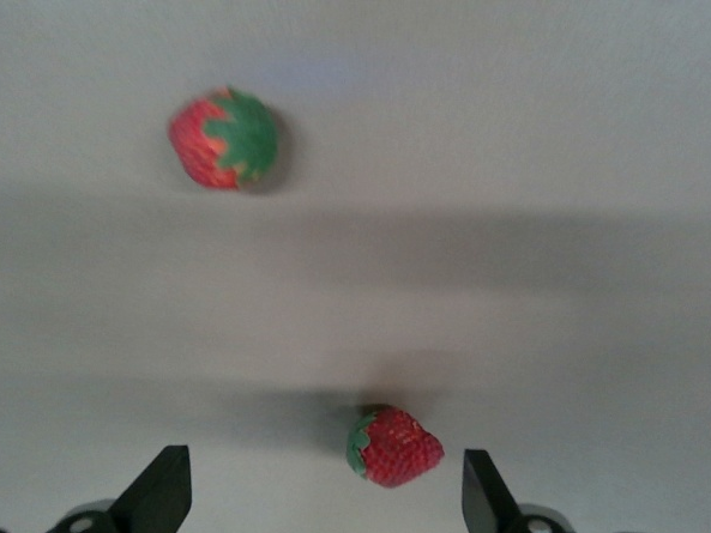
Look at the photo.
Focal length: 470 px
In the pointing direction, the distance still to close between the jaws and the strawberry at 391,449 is 1 inch.
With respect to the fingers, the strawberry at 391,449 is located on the right.
